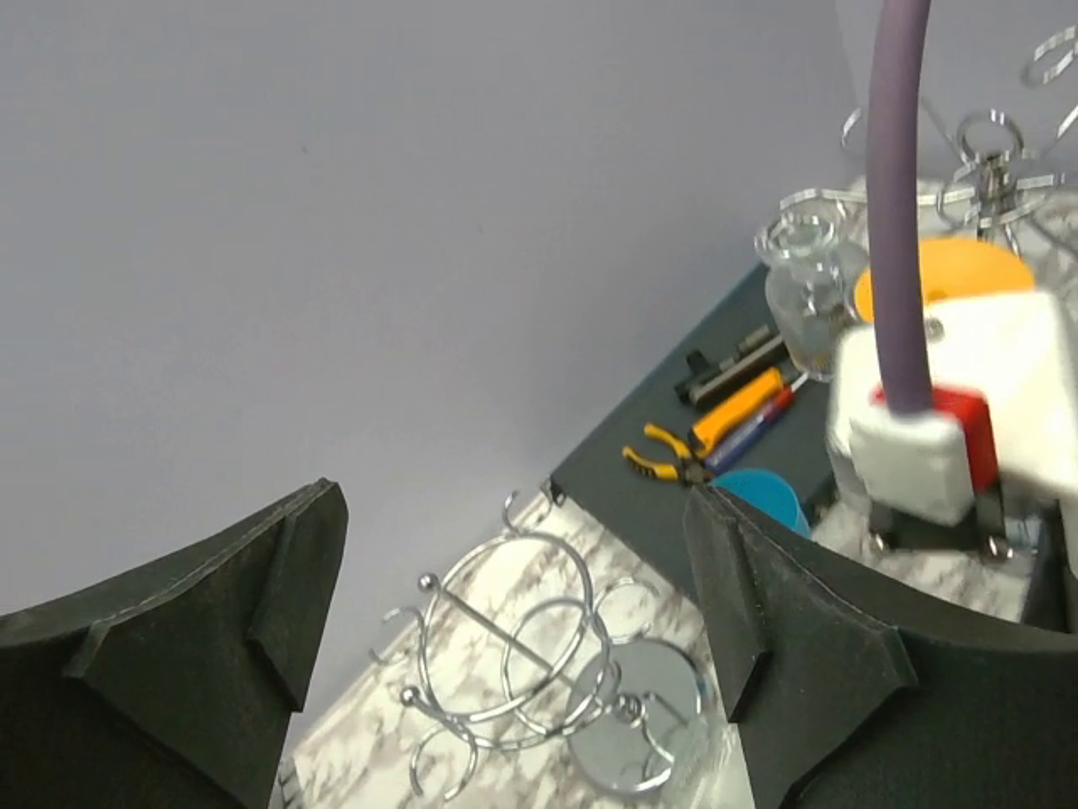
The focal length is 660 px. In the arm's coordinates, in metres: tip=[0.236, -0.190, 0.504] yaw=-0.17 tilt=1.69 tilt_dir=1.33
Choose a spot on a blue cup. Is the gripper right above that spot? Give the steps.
Blue cup: pixel (758, 487)
Going straight down, the gripper lands: below the picture
Offset right in the picture ≈ 0.014 m
Offset up in the picture ≈ 0.253 m
Picture right, in the arm's axes = (cos(yaw), sin(yaw)) = (cos(-0.17), sin(-0.17)) = (0.986, -0.169)
Picture up, in the arm's axes = (-sin(yaw), cos(yaw)) = (0.169, 0.986)
Move = offset right · picture right + offset up · picture up = 0.014 · (0.986, -0.169) + 0.253 · (0.169, 0.986) = (0.057, 0.247) m
New position = tip + move = (0.236, -0.190) + (0.057, 0.247) = (0.293, 0.057) m
Length of the move = √(0.057² + 0.247²) = 0.253 m
Lined up (within 0.02 m)? 0.253 ≥ 0.02, so no
